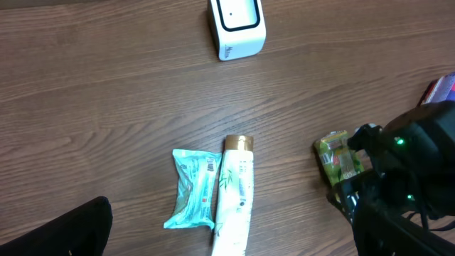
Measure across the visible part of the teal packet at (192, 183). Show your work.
Physical span ~ 12.0 cm
Opposite edges: (188, 226), (196, 151)
Span in pixels = sqrt((196 - 188)**2 + (226 - 151)**2) = 75 px
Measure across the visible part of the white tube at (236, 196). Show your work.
Physical span ~ 5.5 cm
Opposite edges: (218, 194), (252, 198)
Span in pixels = sqrt((252 - 218)**2 + (198 - 194)**2) = 34 px
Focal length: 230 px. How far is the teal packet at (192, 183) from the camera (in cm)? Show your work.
Depth = focal length * physical span / span in pixels = 230 * 12.0 / 75 = 36.8 cm
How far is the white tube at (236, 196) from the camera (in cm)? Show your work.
Depth = focal length * physical span / span in pixels = 230 * 5.5 / 34 = 37.2 cm
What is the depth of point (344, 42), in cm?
50.8
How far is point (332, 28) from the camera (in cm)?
51.1
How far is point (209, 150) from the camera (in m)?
0.42
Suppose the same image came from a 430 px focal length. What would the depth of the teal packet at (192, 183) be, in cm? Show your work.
Depth = focal length * physical span / span in pixels = 430 * 12.0 / 75 = 68.8 cm
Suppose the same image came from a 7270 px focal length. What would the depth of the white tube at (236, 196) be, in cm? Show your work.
Depth = focal length * physical span / span in pixels = 7270 * 5.5 / 34 = 1176.0 cm
